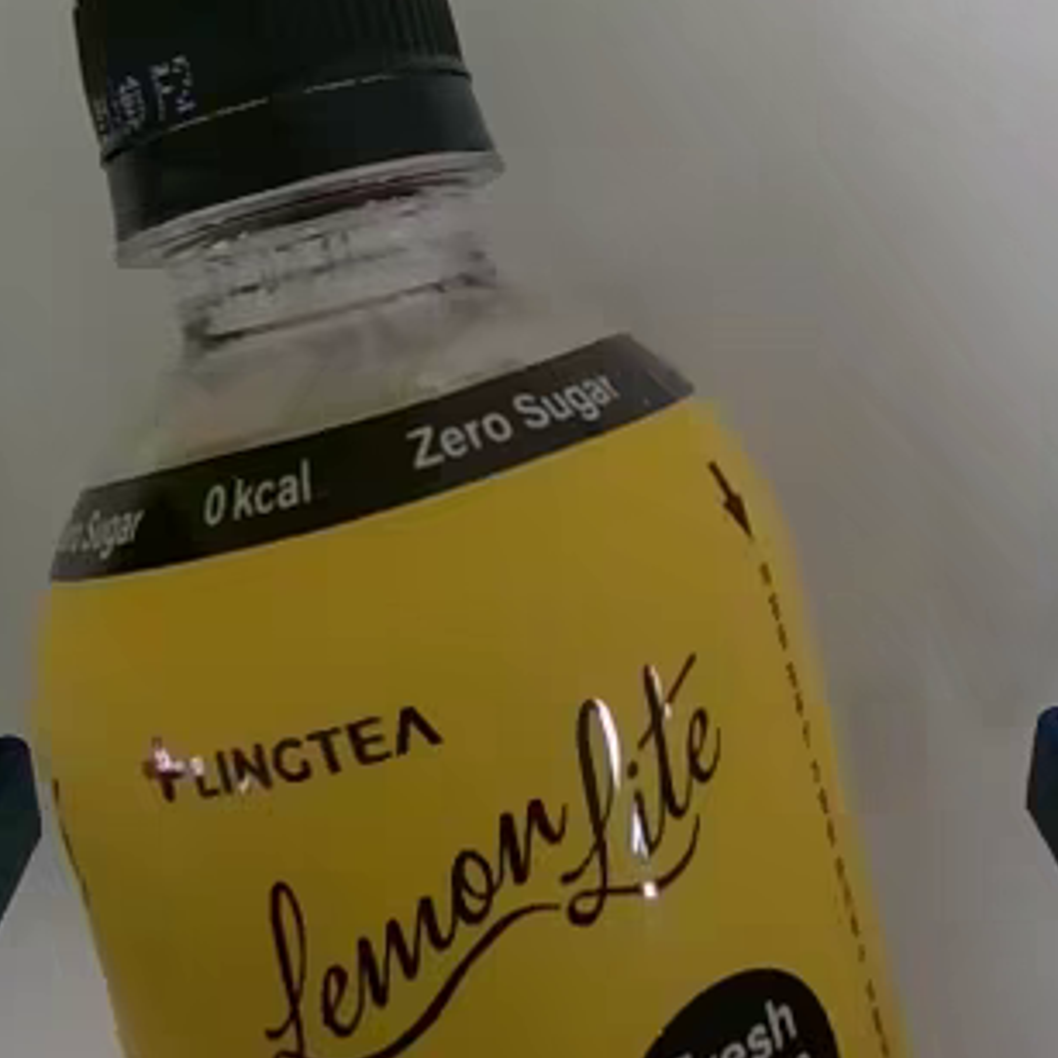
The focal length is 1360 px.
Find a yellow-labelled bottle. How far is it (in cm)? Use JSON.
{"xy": [453, 808], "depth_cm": 8.5}
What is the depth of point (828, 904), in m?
0.097
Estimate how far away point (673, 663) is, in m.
0.091
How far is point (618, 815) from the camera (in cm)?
8.7
